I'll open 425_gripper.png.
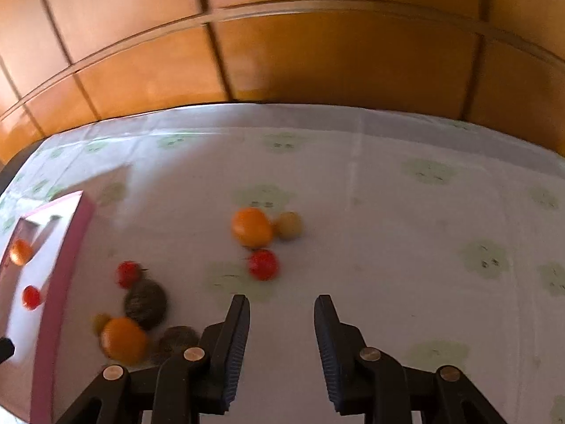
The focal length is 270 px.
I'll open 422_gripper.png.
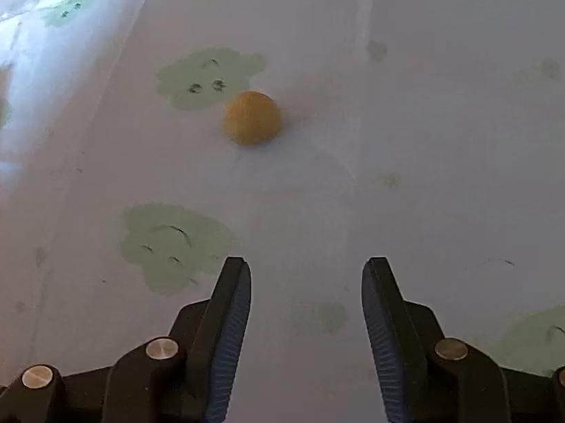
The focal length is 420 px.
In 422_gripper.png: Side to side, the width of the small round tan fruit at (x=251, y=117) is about 2.8 cm.
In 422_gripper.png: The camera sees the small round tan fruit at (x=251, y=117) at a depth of 19.0 cm.
